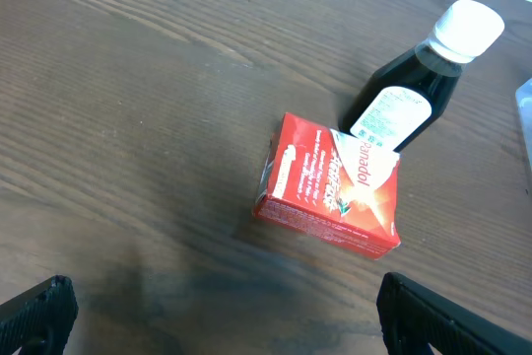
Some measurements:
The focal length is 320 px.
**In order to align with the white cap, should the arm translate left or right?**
From what I can see, right.

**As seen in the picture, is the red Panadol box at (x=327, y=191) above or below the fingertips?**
The red Panadol box at (x=327, y=191) appears above the fingertips in the picture.

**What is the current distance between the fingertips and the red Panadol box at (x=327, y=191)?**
Distance is 12.3 cm.

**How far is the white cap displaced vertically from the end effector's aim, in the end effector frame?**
Jog 6.9 cm up.

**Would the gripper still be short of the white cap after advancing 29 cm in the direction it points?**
no

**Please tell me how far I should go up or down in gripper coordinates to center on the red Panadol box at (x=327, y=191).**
It's 2.1 cm down.

